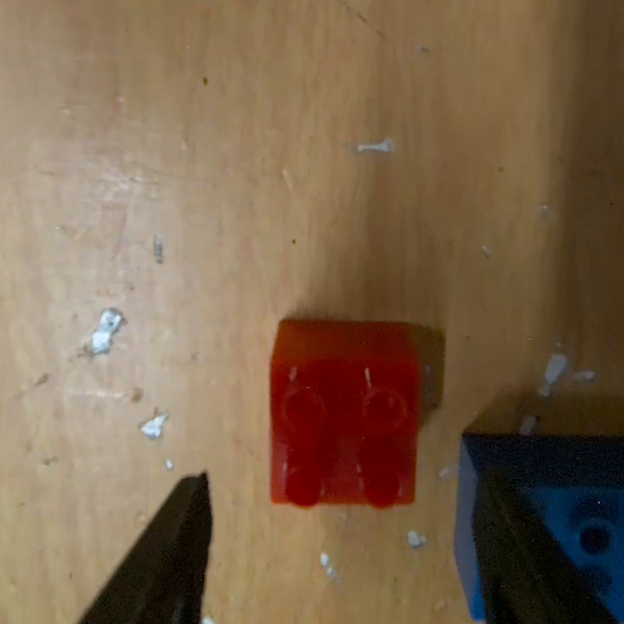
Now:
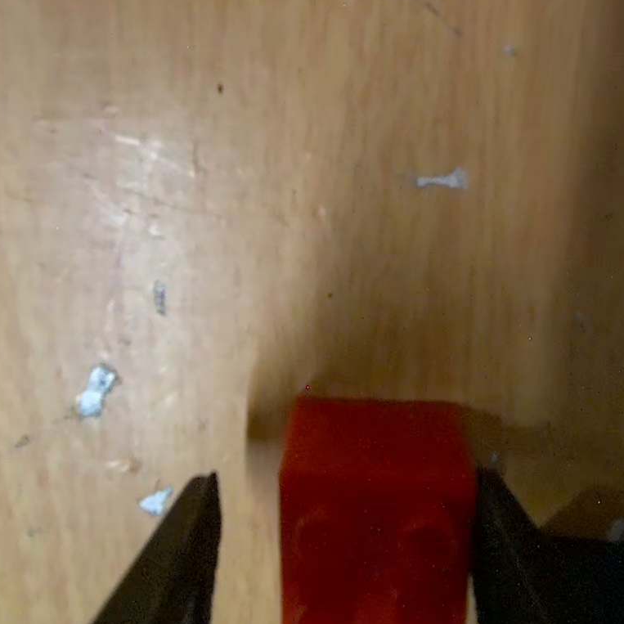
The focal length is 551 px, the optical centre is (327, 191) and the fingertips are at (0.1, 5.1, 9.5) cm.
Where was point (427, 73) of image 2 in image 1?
[360, 66]
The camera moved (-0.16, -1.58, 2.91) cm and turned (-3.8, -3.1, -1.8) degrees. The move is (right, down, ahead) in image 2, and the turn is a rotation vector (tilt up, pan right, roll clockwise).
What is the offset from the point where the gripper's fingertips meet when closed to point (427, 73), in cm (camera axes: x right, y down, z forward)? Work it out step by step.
Match in image 1: (360, 66)
Lens distortion: small
With the camera's turn undone = (360, 66) rotated by (3.8, 3.1, 1.8) degrees = (395, 28)
Shift in y = 28 − 73 = -45 px
Pixels from centre = 28 − 191 = -163 px
Depth = (focal length × move down − pixels from centre × move ahead) / shift = (551 × (-1.58) − (-163) × 2.91) / (-45) = (-870.58 − (-474.33)) / (-45) = -396.25 / (-45) = 8.8 cm
Right of the camera = (x − centre x) × depth / focal length = (427 − 327) × 8.8 / 551 = 1.6 cm
Down from the camera = (y − centre y) × depth / focal length = (73 − 191) × 8.8 / 551 = -1.9 cm
From the fingertips = (right, down, depth) − fingertips = (1.6, -1.9, 8.8) − (0.1, 5.1, 9.5) = (1.5, -7.0, -0.7) cm
Between the fingers? no
